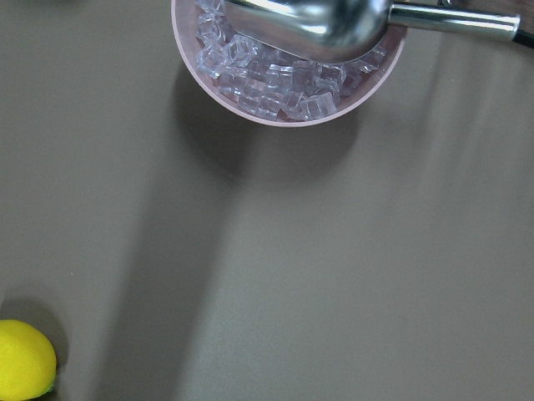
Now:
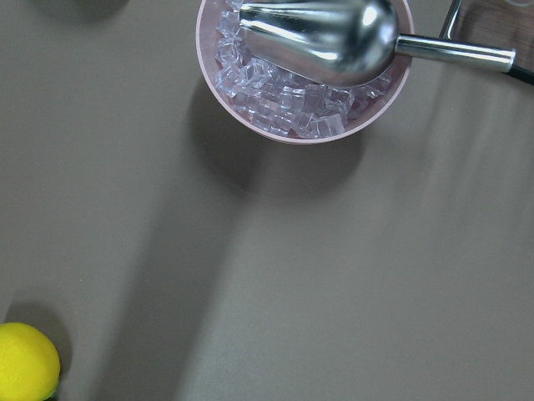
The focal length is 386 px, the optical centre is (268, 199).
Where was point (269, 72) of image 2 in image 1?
[254, 49]
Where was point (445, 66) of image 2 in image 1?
[443, 36]
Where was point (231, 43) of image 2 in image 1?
[212, 18]
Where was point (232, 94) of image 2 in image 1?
[215, 75]
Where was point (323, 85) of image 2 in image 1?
[312, 62]
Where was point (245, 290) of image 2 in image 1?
[240, 278]
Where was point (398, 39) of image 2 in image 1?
[391, 8]
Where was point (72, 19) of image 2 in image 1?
out of view
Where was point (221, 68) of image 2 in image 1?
[203, 47]
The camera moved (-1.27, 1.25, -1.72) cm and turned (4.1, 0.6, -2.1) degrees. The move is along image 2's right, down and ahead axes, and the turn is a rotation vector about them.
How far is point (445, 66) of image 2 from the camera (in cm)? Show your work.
In image 1: (443, 36)
Lens distortion: small
Without the rotation = (443, 36) rotated by (-4.1, -0.6, 2.1) degrees = (439, 74)
Parallax in y = 74 - 66 = 8 px, too small to triangulate
Estimated depth: about 44.4 cm
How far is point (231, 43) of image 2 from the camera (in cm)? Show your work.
In image 1: (212, 18)
Lens distortion: small
Without the rotation = (212, 18) rotated by (-4.1, -0.6, 2.1) degrees = (216, 48)
Parallax in x = 216 - 231 = -15 px
Pixels from centre = 216 - 268 = -52 px
Depth = (focal length * move right - pixels from centre * move ahead) / parallax = (386 * (-1.27) - (-52) * (-1.72)) / (-15) = (-490.22 - 89.44) / (-15) = -579.66 / (-15) = 38.6 cm
